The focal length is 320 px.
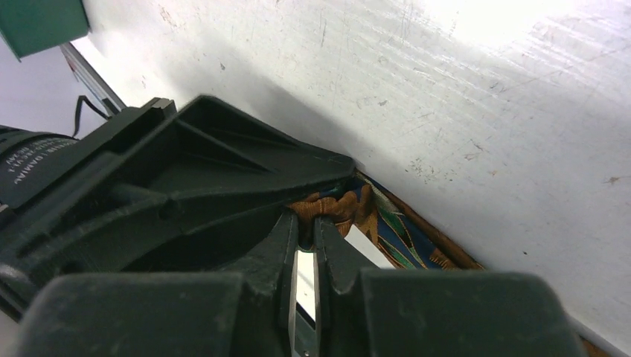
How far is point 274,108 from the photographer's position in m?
0.18

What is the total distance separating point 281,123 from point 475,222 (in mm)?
112

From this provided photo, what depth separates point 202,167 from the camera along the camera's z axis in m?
0.14

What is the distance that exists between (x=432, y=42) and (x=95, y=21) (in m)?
0.41

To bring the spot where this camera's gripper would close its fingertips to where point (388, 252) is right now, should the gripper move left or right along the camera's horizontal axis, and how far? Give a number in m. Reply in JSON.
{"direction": "right", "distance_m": 0.040}

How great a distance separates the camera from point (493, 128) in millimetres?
97

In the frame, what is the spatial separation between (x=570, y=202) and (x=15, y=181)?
7.26 inches

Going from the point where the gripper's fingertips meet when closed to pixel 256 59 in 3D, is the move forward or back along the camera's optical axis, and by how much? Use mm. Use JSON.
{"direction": "forward", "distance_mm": 20}

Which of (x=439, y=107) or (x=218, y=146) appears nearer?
(x=439, y=107)

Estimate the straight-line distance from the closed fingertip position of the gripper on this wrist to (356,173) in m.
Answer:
0.03

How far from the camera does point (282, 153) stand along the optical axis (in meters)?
0.15

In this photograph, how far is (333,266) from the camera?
0.268 ft

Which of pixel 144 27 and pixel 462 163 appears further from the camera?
pixel 144 27

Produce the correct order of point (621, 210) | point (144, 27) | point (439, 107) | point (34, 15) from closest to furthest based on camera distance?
point (621, 210), point (439, 107), point (144, 27), point (34, 15)

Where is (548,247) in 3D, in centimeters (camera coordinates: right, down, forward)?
(7.6, 2.2, 10.3)

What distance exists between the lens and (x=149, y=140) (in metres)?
0.12

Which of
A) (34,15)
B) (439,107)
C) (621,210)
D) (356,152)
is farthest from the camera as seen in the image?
(34,15)

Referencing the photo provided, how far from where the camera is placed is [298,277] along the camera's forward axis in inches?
11.54

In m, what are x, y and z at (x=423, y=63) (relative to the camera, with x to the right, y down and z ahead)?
(0.035, -0.037, 0.103)

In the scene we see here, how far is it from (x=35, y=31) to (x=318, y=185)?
0.40 m

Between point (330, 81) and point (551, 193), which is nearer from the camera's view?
point (551, 193)

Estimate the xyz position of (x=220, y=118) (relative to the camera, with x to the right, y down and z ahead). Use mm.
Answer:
(-45, -29, 156)

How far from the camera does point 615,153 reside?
0.08 metres

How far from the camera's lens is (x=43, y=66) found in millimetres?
631

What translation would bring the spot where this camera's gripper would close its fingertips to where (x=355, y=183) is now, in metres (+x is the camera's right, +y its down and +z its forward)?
(0.023, -0.016, 0.005)

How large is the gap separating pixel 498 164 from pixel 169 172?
4.91 inches
